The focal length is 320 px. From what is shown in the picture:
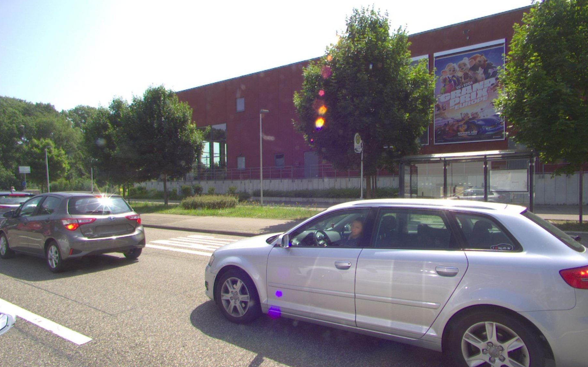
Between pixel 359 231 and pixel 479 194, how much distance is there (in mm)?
20268

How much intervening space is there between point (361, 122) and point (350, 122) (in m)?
0.44

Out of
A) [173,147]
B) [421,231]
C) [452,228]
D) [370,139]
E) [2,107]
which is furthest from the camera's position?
[2,107]

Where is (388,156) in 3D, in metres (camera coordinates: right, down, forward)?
(3.74, -1.03, 12.51)

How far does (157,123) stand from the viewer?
21.5 meters

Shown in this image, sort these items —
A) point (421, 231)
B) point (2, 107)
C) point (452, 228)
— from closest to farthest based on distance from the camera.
point (452, 228), point (421, 231), point (2, 107)

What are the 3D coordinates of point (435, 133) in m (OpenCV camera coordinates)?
(10.32, -3.48, 23.09)

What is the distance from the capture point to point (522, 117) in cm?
1026

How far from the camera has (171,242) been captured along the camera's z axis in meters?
9.56

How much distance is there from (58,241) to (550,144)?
1361 cm

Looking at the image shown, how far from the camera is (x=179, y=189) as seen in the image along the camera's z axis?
117ft

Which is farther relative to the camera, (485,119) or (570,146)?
(485,119)

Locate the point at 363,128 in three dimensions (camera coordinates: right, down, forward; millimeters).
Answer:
(2778, -2084, 12655)

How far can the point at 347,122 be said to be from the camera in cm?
1252

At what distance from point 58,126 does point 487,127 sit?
88950 mm

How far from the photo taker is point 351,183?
81.4 feet

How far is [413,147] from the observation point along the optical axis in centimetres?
1257

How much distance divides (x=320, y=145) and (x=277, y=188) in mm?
15177

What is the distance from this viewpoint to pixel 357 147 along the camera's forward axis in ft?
40.9

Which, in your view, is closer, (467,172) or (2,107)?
(467,172)

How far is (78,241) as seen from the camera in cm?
595

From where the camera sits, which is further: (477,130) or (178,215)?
(477,130)

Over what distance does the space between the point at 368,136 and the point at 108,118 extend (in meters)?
20.8
